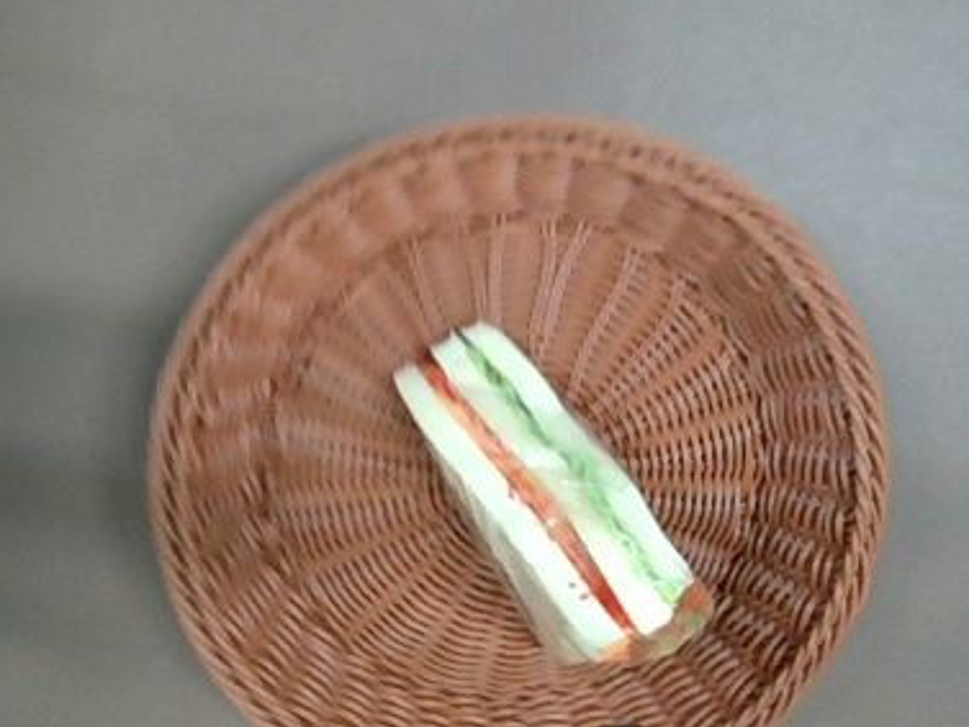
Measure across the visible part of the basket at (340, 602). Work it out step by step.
Physical span ≈ 29.1 cm
Edge pixels: (170, 593), (864, 344)
Span in pixels = √((864 - 170)² + (593 - 344)²) = 737 px
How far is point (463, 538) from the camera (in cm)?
44.2
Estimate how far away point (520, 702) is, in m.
0.458
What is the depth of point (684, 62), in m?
0.412
